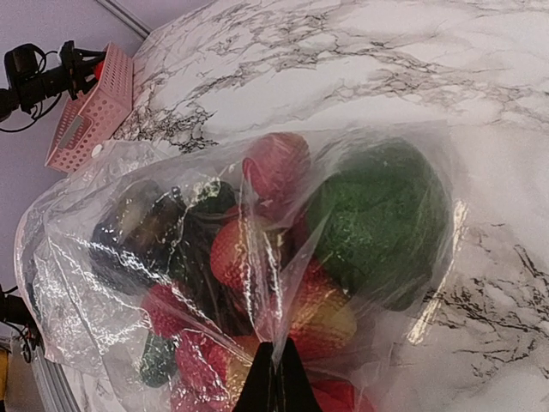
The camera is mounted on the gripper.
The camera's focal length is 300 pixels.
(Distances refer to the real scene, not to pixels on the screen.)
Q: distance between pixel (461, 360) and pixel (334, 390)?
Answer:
2.8 inches
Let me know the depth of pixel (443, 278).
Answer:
5.3 inches
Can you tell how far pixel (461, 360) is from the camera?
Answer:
4.5 inches
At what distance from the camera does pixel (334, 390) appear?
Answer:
4.2 inches
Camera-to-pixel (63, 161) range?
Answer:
18.6 inches
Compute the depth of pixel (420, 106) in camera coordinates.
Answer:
7.0 inches
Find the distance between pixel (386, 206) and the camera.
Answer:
4.8 inches
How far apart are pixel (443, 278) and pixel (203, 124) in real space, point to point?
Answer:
10.8 inches
